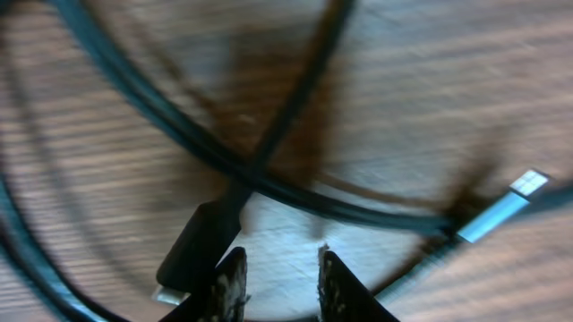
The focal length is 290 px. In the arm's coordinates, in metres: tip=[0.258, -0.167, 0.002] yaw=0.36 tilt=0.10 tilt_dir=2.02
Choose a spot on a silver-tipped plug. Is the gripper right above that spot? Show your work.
Silver-tipped plug: pixel (518, 199)
Going straight down, the gripper lands at: (285, 241)
Gap right in the image ≈ 0.079 m
Gap up in the image ≈ 0.019 m
Image right, in the arm's axes = (cos(yaw), sin(yaw)) = (cos(0.36), sin(0.36)) = (0.936, 0.352)
Image up, in the arm's axes = (-sin(yaw), cos(yaw)) = (-0.352, 0.936)
Move = gap right × image right + gap up × image up = 0.079 × (0.936, 0.352) + 0.019 × (-0.352, 0.936) = (0.067, 0.046) m
Target = tip + move = (0.258, -0.167) + (0.067, 0.046) = (0.325, -0.121) m
Distance to move = √(0.067² + 0.046²) = 0.081 m
Lined up (within 0.02 m)? 0.081 ≥ 0.02, so no
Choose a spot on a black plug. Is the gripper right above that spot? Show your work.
Black plug: pixel (199, 246)
Going straight down, the gripper lands at: (285, 241)
Gap right in the image ≈ -0.025 m
Gap up in the image ≈ 0.010 m
Image right, in the arm's axes = (cos(yaw), sin(yaw)) = (cos(0.36), sin(0.36)) = (0.936, 0.352)
Image up, in the arm's axes = (-sin(yaw), cos(yaw)) = (-0.352, 0.936)
Move = gap right × image right + gap up × image up = -0.025 × (0.936, 0.352) + 0.010 × (-0.352, 0.936) = (-0.027, 0.001) m
Target = tip + move = (0.258, -0.167) + (-0.027, 0.001) = (0.231, -0.166) m
Distance to move = √((-0.027)² + 0.001²) = 0.027 m
Lined up (within 0.02 m)? 0.027 ≥ 0.02, so no
